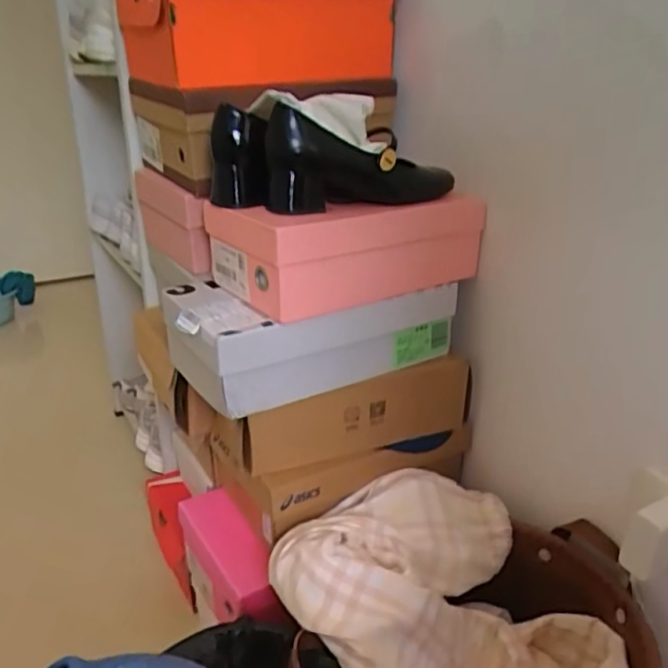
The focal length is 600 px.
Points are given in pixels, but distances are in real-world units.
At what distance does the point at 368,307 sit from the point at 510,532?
324 mm

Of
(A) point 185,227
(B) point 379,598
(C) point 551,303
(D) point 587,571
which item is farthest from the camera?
(C) point 551,303

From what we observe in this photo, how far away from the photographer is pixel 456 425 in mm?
810

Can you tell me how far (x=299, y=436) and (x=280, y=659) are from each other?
0.231 meters

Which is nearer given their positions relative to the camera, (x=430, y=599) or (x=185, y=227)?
(x=430, y=599)

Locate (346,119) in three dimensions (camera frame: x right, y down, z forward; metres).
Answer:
(0.015, -0.246, 0.691)

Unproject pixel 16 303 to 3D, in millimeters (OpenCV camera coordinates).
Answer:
(-1205, -114, 2283)

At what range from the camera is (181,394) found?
811 mm

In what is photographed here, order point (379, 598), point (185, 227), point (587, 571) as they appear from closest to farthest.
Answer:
point (379, 598) → point (587, 571) → point (185, 227)

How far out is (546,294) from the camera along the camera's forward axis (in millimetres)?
986

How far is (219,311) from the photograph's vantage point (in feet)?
2.120

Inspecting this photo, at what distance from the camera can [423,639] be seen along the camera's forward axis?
1.854 feet

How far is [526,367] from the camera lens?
1052mm

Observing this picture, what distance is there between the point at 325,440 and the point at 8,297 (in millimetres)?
1968

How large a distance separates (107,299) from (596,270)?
41.94 inches

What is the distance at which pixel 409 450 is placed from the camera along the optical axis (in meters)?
0.783

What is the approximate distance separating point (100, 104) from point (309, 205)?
2.445ft

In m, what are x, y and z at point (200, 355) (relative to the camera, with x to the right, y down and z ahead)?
(-0.142, 0.023, 0.641)

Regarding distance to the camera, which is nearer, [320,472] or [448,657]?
[448,657]

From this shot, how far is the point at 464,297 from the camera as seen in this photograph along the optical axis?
3.248 ft

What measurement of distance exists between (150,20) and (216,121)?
0.169 m

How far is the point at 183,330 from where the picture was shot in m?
0.638
